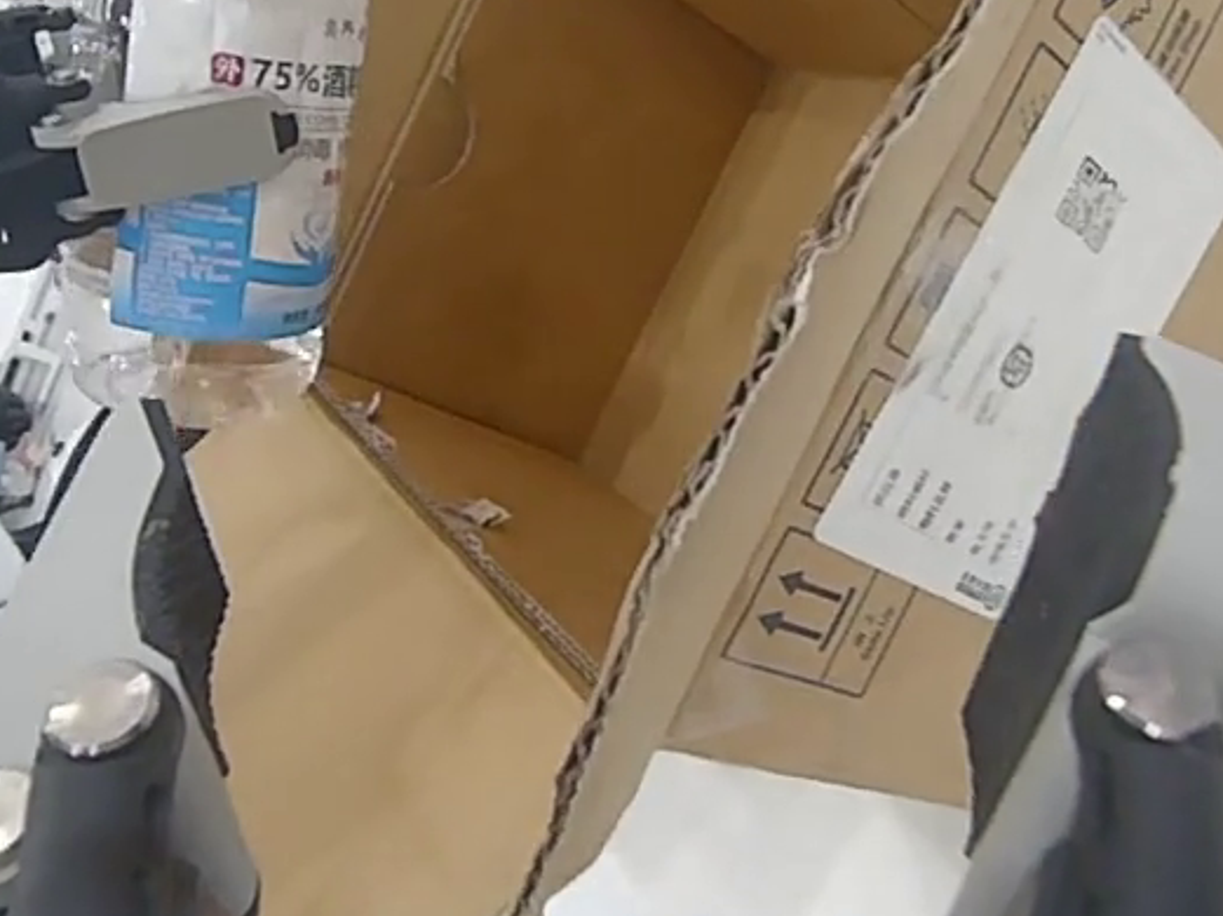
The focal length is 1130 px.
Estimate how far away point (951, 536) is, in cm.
24.3
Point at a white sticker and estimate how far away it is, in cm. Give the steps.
Position in the image: (1029, 322)
Opposite edges: (899, 579), (1175, 93)
Size in pixels = √((1175 − 899)² + (579 − 93)²) = 559 px
True size ≈ 12.0 cm
Distance from the camera = focal length × true size ÷ size in pixels = 1130 × 12.0 ÷ 559 = 24.3 cm
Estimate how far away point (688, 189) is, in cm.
48.3
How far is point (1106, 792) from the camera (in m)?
0.072
